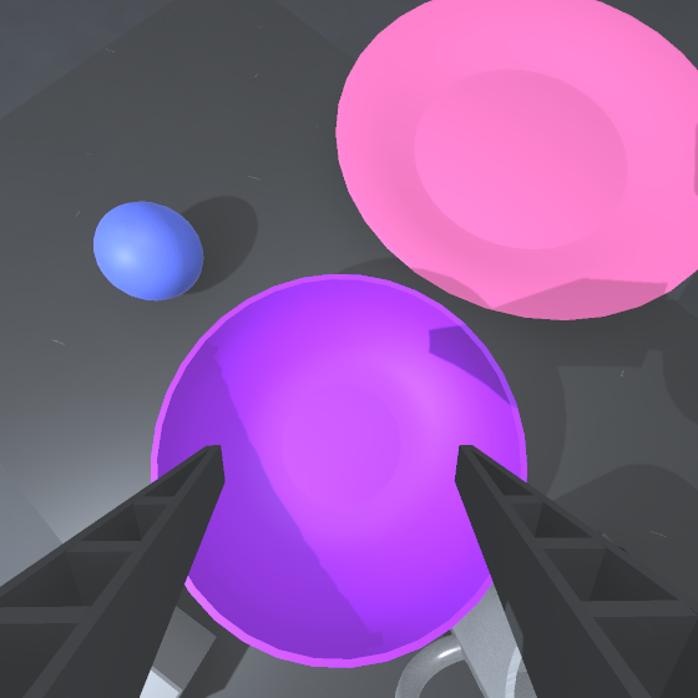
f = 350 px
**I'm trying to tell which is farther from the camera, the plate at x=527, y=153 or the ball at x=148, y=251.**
plate

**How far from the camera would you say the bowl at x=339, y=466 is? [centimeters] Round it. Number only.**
20

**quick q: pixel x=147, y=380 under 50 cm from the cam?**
yes

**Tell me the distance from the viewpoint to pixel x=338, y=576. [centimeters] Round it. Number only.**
18

